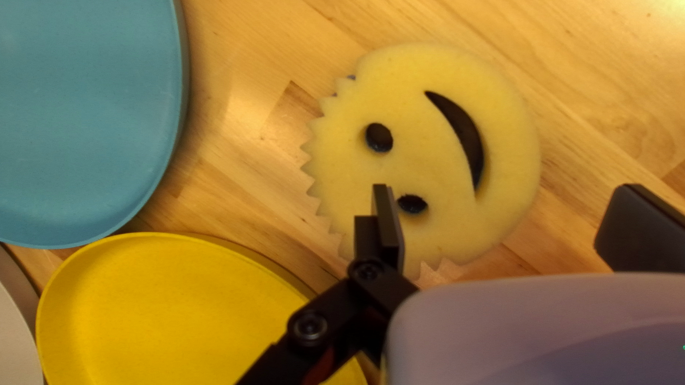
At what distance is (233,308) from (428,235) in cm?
15.2

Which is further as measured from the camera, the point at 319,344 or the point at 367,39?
the point at 367,39

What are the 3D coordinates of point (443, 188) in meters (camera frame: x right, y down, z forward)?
(0.044, -0.004, 0.164)

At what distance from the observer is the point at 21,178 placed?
255 mm

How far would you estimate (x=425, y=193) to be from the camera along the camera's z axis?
166mm

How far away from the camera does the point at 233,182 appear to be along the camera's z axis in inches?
8.98

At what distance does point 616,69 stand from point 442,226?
103 millimetres

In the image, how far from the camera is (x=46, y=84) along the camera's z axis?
22.7 cm

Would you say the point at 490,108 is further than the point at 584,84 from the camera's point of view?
No

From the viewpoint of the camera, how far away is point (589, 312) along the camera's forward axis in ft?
0.232

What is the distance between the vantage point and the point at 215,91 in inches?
8.31

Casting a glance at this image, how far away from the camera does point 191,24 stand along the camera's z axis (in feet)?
0.660

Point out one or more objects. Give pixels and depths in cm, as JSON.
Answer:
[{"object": "wood tabletop", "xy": [242, 93], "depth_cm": 20.8}, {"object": "yellow plate", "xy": [164, 307], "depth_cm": 26.9}]

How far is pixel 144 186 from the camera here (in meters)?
0.232

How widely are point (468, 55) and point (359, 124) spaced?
2.00 inches

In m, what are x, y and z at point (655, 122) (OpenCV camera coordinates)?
(0.141, -0.035, 0.171)

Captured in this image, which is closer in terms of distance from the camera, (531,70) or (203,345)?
(531,70)

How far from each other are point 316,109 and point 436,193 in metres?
0.081
